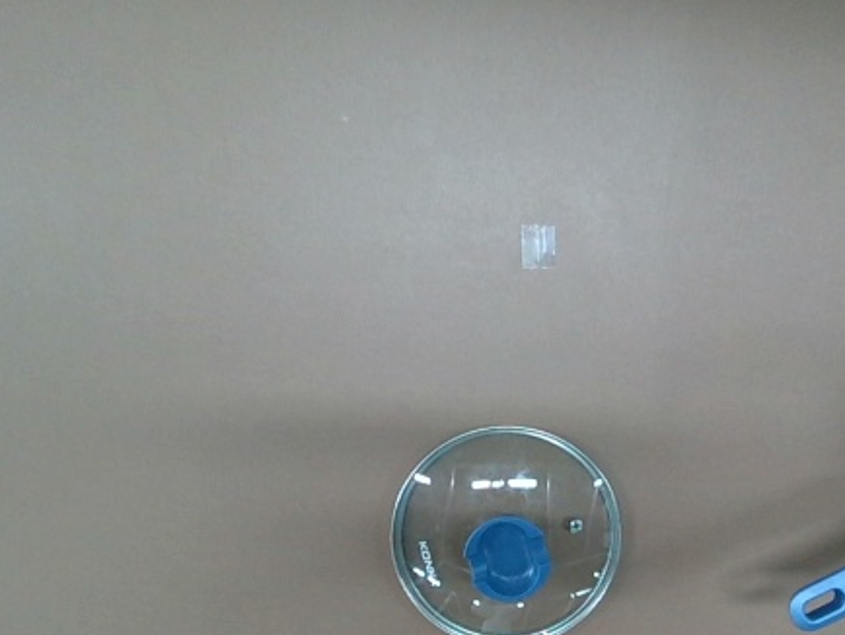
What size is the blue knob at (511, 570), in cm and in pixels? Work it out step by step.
True size ≈ 6.1 cm
Endpoints: (496, 519), (520, 599)
Apparent size = √((520 - 496)² + (599 - 519)²) = 84 px
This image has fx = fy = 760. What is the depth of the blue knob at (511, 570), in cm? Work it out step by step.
Distance from the camera = focal length × true size / apparent size = 760 × 6.1 / 84 = 55.2 cm
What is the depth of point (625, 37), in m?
0.52
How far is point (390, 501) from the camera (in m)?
0.56
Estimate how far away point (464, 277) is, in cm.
53.7
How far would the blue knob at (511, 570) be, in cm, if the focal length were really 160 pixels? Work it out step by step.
Distance from the camera = focal length × true size / apparent size = 160 × 6.1 / 84 = 11.6 cm
